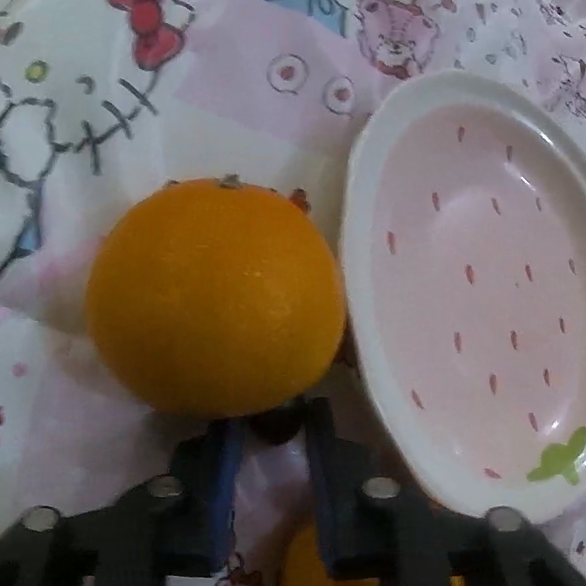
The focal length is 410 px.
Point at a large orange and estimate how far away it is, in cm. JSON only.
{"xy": [217, 308], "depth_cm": 7.9}
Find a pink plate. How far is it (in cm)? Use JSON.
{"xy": [493, 283], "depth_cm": 16.7}
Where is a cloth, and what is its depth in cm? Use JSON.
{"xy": [72, 45], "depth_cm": 10.4}
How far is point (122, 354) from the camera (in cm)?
8.4
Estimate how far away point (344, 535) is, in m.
0.067
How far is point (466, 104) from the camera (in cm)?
15.7
